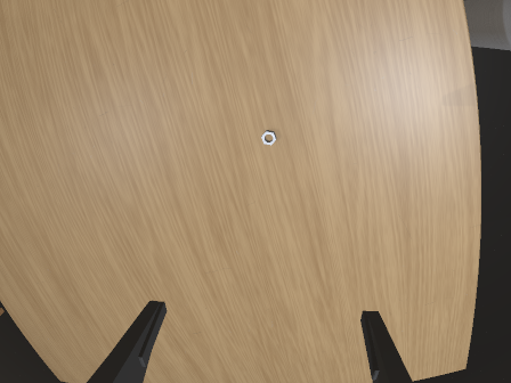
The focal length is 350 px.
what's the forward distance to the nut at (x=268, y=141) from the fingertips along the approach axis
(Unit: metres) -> 0.217 metres
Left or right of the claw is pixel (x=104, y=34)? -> left
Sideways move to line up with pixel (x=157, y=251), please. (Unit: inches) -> left: 6.0 inches
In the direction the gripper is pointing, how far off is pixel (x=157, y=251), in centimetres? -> 22.6 centimetres
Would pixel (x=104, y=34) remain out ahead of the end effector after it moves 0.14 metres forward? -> yes
